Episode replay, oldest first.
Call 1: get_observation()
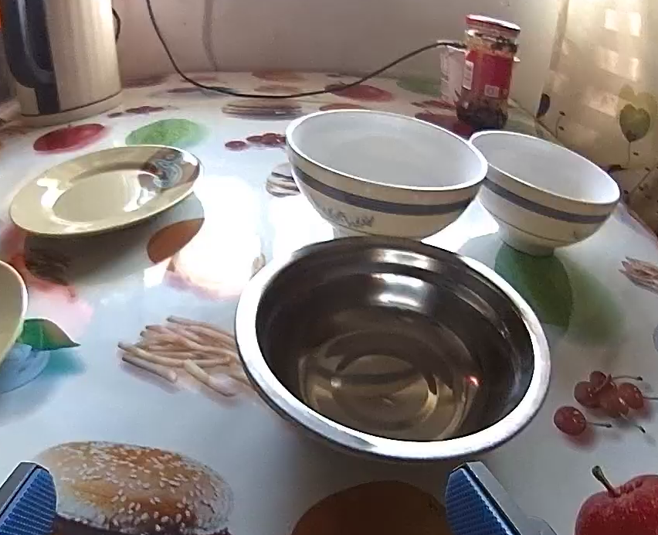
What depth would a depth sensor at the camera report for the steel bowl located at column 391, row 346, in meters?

The range from the camera to the steel bowl located at column 391, row 346 is 0.223 meters.

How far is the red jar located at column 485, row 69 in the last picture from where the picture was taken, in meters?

The camera depth at the red jar located at column 485, row 69 in the last picture is 0.502 meters.

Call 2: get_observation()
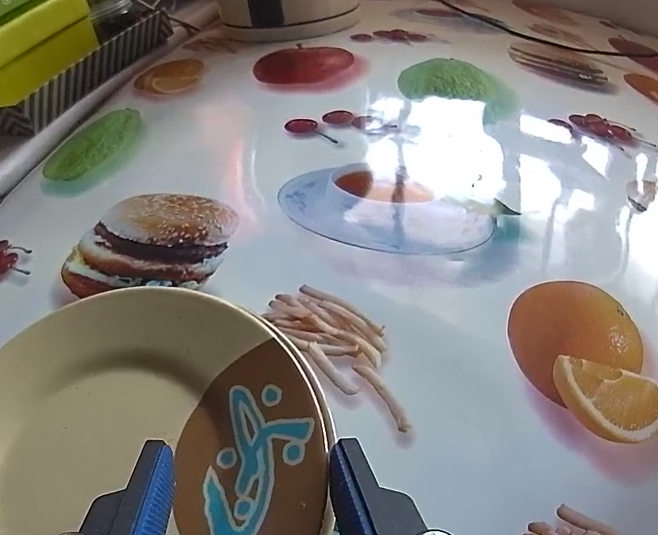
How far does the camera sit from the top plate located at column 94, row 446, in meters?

The top plate located at column 94, row 446 lies at roughly 0.137 meters from the camera.

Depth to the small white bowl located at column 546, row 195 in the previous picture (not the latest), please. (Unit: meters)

The depth of the small white bowl located at column 546, row 195 in the previous picture (not the latest) is 0.257 meters.

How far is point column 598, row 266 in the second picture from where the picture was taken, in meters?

The camera depth at point column 598, row 266 in the second picture is 0.204 meters.

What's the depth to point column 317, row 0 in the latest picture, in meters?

The camera's distance to point column 317, row 0 in the latest picture comes out to 0.396 meters.

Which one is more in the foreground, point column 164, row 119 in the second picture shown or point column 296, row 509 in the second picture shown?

Between point column 164, row 119 in the second picture shown and point column 296, row 509 in the second picture shown, the one that comes first in depth is point column 296, row 509 in the second picture shown.

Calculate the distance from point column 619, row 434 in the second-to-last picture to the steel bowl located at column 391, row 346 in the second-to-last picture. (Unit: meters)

A string stretched from point column 619, row 434 in the second-to-last picture to the steel bowl located at column 391, row 346 in the second-to-last picture would measure 0.128 meters.

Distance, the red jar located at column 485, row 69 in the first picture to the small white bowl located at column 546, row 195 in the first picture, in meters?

The red jar located at column 485, row 69 in the first picture and the small white bowl located at column 546, row 195 in the first picture are 0.315 meters apart.

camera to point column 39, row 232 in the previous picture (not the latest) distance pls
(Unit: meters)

Along the camera's viewing axis, point column 39, row 232 in the previous picture (not the latest) is 0.263 meters out.

